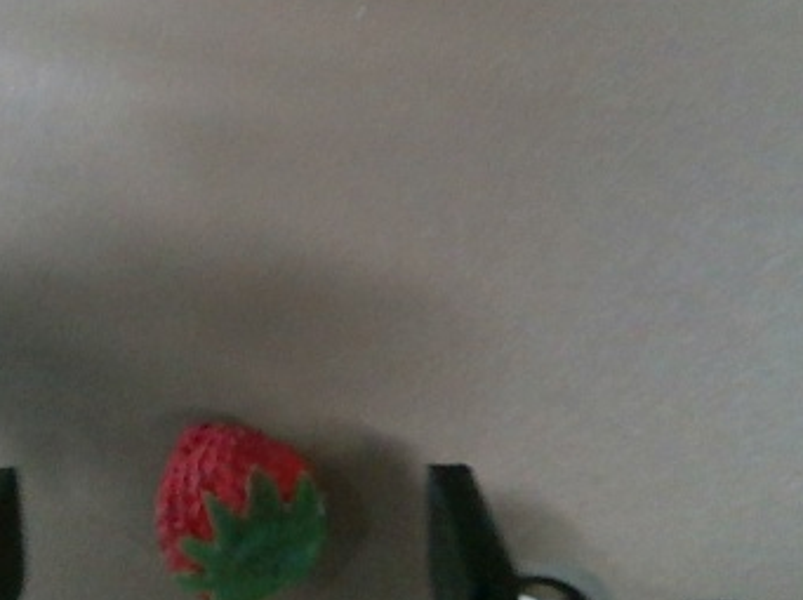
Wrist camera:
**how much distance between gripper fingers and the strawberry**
0.004 meters

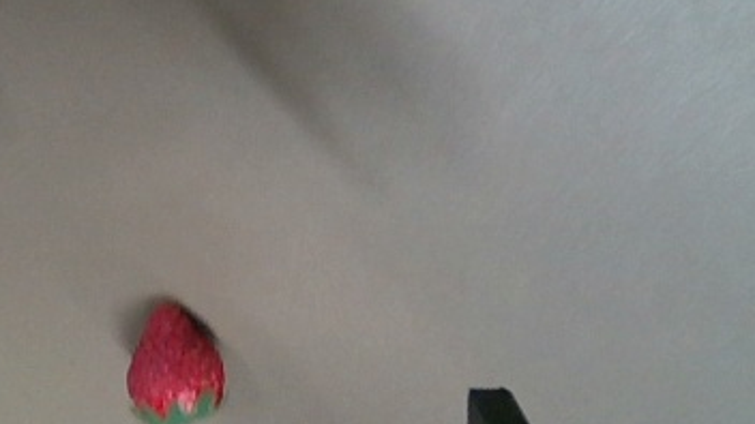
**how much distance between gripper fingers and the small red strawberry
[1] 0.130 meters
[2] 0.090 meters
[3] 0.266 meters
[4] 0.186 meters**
[2] 0.090 meters

